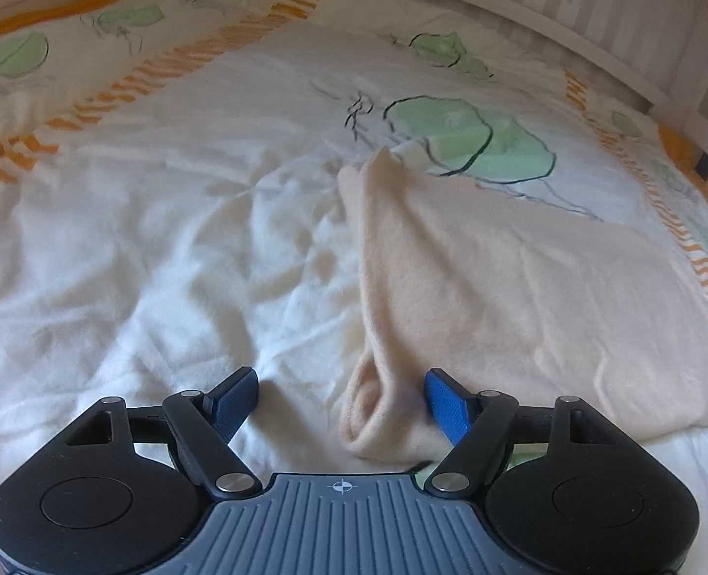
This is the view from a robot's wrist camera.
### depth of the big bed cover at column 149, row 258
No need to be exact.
18 cm

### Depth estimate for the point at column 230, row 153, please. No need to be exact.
26 cm

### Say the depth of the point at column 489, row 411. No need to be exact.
9 cm

